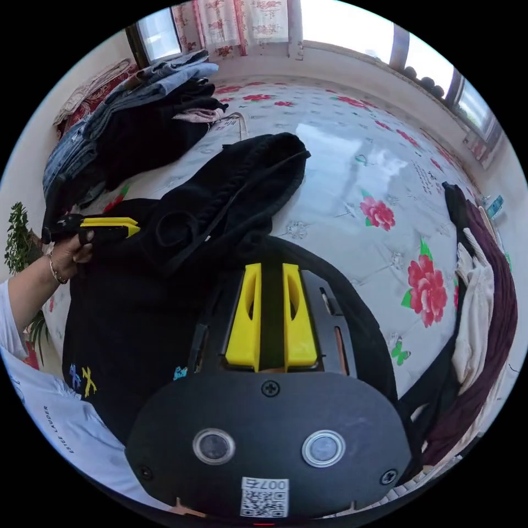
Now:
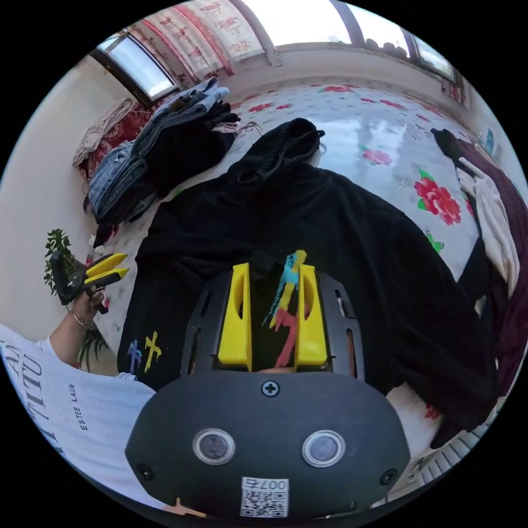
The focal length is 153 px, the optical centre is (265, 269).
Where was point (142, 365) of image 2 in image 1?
[82, 390]
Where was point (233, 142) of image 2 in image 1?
[204, 134]
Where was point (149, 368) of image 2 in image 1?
[89, 395]
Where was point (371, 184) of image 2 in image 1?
[357, 257]
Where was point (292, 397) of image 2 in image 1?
on the gripper
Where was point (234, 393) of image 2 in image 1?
on the gripper
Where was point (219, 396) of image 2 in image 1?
on the gripper
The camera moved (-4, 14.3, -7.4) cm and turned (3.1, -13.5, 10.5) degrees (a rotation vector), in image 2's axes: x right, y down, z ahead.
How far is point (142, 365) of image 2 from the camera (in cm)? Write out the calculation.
Same point in image 1: (82, 390)
Lens distortion: too large to triangulate
Depth by eye ≈ 28.0 cm
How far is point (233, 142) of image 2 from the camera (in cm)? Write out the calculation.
Same point in image 1: (204, 134)
Lens distortion: too large to triangulate
Depth by eye ≈ 47.9 cm
